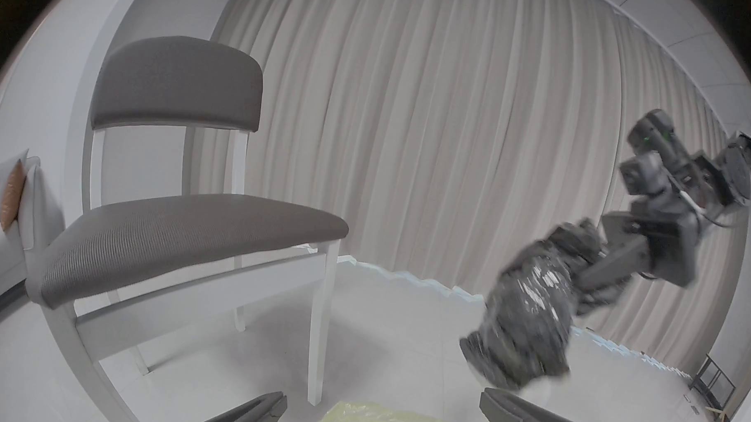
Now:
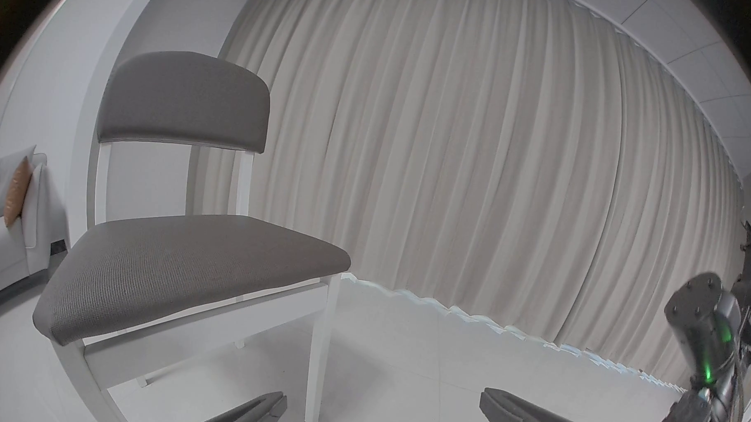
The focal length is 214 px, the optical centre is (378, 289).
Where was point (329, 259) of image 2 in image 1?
[326, 225]
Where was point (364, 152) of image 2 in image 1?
[360, 132]
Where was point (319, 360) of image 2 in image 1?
[320, 334]
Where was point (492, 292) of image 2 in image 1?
[493, 271]
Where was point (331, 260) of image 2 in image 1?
[328, 225]
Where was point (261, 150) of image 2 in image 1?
[255, 129]
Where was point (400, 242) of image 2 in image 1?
[399, 222]
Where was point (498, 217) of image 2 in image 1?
[498, 196]
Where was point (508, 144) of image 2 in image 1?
[508, 121]
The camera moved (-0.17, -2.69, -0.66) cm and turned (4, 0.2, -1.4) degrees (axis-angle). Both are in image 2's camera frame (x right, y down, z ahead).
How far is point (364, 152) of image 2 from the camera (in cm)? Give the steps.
Match in image 1: (360, 132)
Lens distortion: too large to triangulate
Depth by eye ≈ 119.8 cm
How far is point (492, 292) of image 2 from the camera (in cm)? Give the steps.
Match in image 1: (493, 271)
Lens distortion: too large to triangulate
Depth by eye ≈ 128.3 cm
